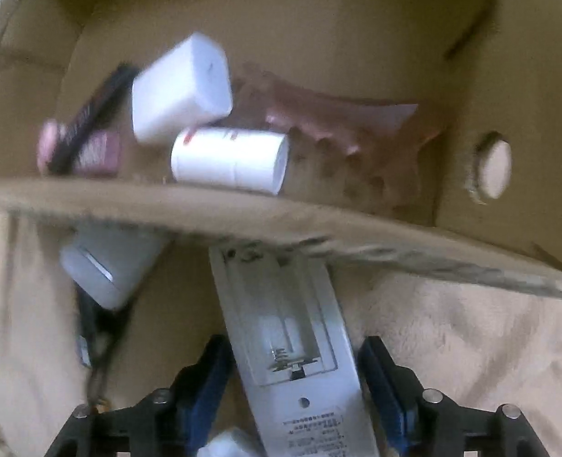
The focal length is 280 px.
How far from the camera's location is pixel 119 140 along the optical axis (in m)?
0.130

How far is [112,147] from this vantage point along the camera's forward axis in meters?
0.128

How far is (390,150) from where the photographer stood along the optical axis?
11.5 cm

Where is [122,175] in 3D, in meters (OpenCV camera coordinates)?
(-0.083, -0.031, 0.131)

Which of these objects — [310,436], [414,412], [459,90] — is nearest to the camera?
[414,412]

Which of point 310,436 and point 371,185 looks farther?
point 371,185

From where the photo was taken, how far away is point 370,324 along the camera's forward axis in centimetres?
10.5

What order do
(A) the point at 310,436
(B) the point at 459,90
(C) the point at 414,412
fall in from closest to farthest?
(C) the point at 414,412
(A) the point at 310,436
(B) the point at 459,90

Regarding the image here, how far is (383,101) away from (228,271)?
0.102m

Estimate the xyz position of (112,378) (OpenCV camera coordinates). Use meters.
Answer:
(-0.091, 0.074, 0.114)

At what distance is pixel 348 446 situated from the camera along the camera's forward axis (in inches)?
3.26

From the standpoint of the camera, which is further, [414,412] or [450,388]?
[450,388]

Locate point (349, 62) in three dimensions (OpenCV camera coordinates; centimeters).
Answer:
(3.2, -8.3, 11.8)

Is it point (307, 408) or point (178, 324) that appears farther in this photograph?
point (178, 324)

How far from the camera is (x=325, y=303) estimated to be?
0.098 metres

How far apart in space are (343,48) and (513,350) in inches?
6.66

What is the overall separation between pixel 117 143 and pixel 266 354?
0.423 feet

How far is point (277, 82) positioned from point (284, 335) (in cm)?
11.4

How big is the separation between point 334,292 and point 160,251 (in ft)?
0.238

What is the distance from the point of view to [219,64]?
0.104 m

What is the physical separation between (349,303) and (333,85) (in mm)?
99

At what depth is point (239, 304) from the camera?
0.336 feet

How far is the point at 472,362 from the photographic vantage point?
0.094m
